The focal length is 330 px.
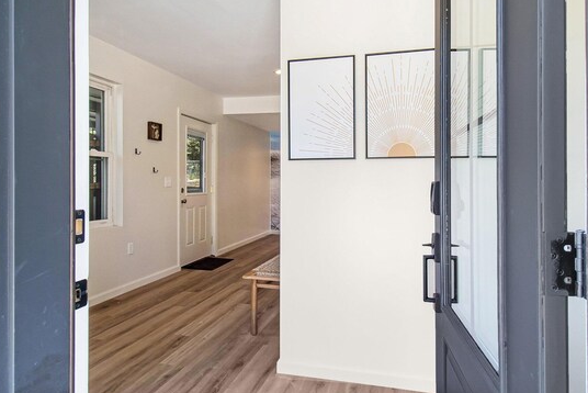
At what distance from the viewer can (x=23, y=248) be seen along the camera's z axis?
0.57 meters

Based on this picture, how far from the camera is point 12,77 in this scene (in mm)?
551

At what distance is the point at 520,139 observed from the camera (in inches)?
20.1

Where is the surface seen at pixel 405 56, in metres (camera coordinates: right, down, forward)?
(0.62, -0.77, 1.79)

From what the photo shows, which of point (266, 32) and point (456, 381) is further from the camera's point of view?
point (266, 32)

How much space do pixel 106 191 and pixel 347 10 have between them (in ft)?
9.88

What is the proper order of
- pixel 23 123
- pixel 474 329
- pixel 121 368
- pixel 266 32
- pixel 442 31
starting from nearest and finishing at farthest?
pixel 23 123 → pixel 474 329 → pixel 442 31 → pixel 121 368 → pixel 266 32

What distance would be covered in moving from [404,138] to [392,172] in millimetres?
200

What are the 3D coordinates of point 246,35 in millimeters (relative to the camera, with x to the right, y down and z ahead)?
(-436, -1503, 3132)

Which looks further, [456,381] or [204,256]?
[204,256]

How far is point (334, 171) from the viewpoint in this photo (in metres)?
1.95

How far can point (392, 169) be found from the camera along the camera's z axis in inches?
72.8

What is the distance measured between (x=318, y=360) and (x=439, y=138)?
5.05ft

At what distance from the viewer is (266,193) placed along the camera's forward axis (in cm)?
748

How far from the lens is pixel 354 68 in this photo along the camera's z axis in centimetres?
188

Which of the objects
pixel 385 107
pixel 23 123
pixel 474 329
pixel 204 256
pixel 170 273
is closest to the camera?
pixel 23 123

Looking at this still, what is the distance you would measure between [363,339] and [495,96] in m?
1.66

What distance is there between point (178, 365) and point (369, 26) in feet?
7.80

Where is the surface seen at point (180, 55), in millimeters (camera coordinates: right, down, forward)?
(-1212, -1523, 3670)

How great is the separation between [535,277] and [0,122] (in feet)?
2.77

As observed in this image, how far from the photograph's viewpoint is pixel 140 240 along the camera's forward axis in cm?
392

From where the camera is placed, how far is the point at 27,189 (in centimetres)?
58

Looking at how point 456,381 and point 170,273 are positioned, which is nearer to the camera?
point 456,381
